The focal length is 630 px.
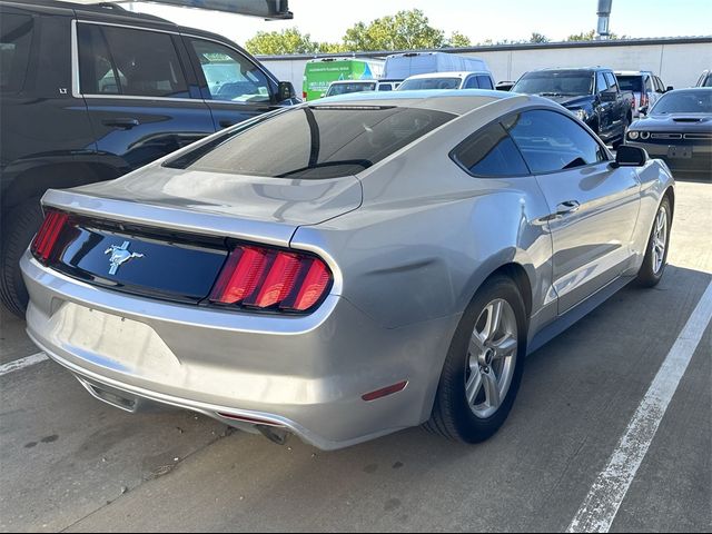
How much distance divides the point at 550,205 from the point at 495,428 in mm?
1179

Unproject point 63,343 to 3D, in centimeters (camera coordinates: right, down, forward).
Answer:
(-118, 31, 256)

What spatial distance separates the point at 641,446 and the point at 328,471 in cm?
145

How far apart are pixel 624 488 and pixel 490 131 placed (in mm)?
1748

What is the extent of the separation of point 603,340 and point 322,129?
2.32m

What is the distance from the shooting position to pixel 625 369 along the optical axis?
3.72 meters

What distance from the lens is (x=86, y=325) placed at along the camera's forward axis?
8.13ft

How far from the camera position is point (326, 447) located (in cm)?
225

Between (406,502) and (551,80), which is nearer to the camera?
(406,502)

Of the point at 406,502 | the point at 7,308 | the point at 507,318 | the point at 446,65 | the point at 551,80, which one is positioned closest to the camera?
the point at 406,502

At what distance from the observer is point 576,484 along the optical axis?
2627 millimetres

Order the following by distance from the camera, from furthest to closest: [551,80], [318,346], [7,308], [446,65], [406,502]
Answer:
1. [446,65]
2. [551,80]
3. [7,308]
4. [406,502]
5. [318,346]

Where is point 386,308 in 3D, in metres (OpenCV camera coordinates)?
(0.11, 0.15, 2.26)

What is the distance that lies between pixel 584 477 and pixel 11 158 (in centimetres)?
360

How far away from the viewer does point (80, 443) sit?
9.48ft

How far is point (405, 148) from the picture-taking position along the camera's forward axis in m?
2.80

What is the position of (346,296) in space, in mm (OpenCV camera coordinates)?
(-32, 99, 2121)

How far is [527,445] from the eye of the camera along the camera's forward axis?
9.55ft

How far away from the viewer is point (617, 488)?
102 inches

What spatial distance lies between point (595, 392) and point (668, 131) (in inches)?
339

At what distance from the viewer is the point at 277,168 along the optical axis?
9.35 ft
